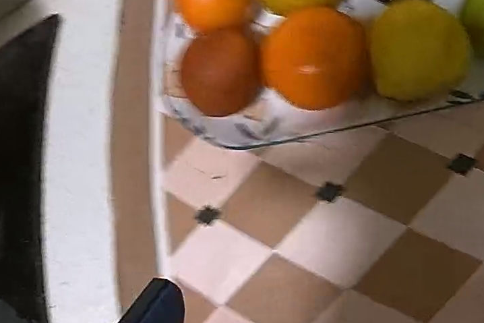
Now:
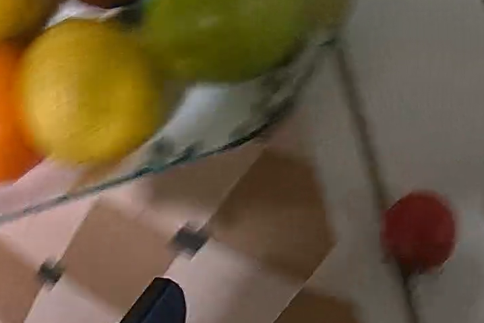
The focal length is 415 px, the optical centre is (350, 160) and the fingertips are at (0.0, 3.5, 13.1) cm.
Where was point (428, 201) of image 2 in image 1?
out of view
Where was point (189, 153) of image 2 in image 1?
out of view
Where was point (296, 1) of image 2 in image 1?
out of view
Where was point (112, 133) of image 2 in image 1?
[451, 70]
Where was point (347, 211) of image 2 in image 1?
out of view
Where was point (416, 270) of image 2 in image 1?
out of view
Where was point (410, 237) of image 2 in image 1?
out of view
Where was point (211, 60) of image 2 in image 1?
out of view
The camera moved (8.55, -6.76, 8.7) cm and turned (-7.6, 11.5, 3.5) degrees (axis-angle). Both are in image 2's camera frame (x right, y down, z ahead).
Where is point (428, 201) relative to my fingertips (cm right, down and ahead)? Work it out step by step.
Same point in image 1: out of view, so can't triangulate
Estimated depth ≈ 15.2 cm
Right of the camera = (x - centre x) × depth / focal length = (428 - 350) × 15.2 / 415 = 2.9 cm
Down from the camera = (y - centre y) × depth / focal length = (201 - 160) × 15.2 / 415 = 1.5 cm
Offset = (right, down, depth) - fingertips = (2.9, 1.5, 15.2) - (0.0, 3.5, 13.1) = (2.9, -2.0, 2.1) cm
Between the fingers? no
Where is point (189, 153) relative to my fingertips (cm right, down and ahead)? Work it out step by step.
Same point in image 1: out of view, so can't triangulate
Estimated depth ≈ 14.3 cm
Right of the camera ≈ -5.9 cm
Down from the camera ≈ -0.3 cm
Offset = (right, down, depth) - fingertips = (-5.9, -0.3, 14.3) - (0.0, 3.5, 13.1) = (-5.9, -3.8, 1.2) cm
Between the fingers? no
